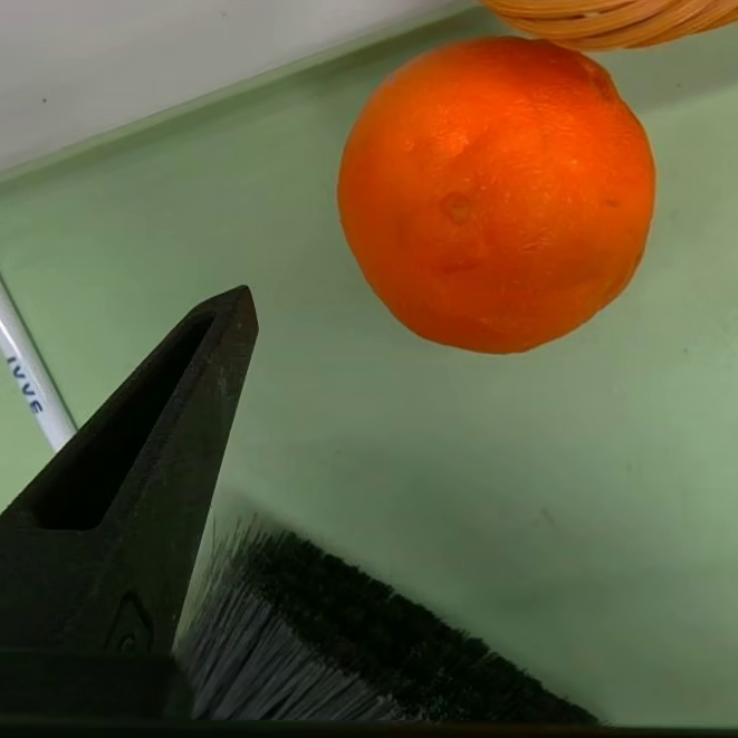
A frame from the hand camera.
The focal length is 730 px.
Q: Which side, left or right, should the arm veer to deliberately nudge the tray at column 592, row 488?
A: right
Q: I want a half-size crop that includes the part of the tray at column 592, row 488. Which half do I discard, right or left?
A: left
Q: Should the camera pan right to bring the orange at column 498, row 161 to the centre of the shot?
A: yes
